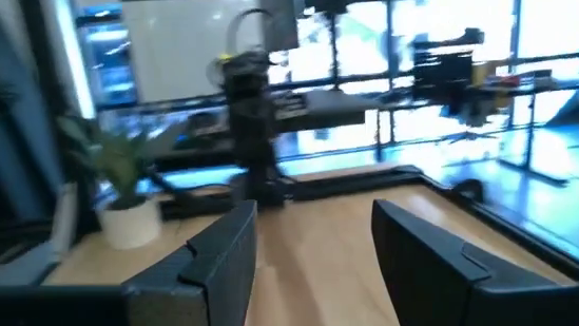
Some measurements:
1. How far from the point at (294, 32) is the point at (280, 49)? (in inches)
Looks like 4.2 inches.
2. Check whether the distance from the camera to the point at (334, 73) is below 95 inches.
yes
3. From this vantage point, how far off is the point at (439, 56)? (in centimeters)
I'd estimate 242.9 centimeters.
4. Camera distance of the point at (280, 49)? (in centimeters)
Its depth is about 125.6 centimeters.
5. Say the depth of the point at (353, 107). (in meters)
Its depth is about 1.134 meters.
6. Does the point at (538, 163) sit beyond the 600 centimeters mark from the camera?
no
